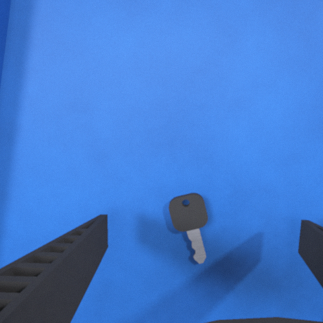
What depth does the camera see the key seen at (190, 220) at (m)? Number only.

0.141

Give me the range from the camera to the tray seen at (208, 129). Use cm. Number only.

13.5

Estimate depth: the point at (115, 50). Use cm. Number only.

13.2

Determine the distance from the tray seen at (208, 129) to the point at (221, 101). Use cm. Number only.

1.4

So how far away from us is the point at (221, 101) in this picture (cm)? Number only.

13.2

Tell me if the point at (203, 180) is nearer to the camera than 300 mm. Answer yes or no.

Yes

